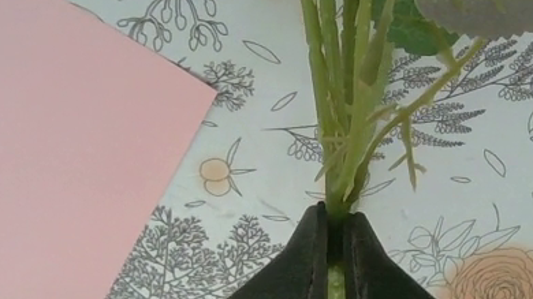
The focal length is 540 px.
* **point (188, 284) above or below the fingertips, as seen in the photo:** below
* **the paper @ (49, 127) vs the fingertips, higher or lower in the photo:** higher
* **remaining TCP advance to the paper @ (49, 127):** 5 cm
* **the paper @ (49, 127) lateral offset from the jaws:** 10 cm to the left
